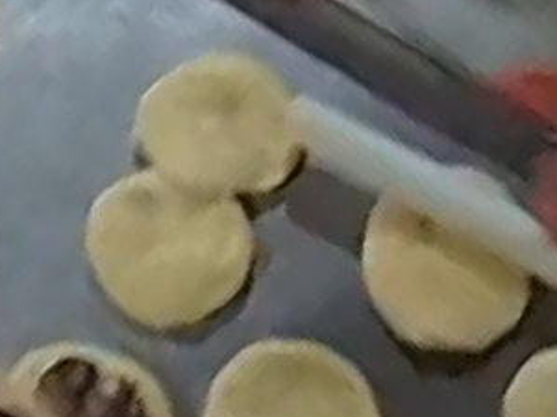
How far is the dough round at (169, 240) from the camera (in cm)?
61.1
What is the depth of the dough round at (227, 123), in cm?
63.4
